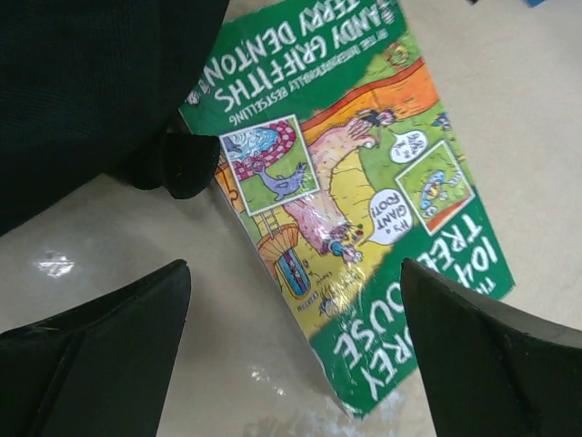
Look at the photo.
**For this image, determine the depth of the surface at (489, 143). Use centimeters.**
23.5 centimeters

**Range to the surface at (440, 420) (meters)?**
0.108 meters

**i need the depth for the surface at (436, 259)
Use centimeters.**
19.5 centimeters

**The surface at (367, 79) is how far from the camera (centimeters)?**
18.0 centimeters

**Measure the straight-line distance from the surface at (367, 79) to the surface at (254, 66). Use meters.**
0.058 meters

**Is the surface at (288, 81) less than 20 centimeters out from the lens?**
yes

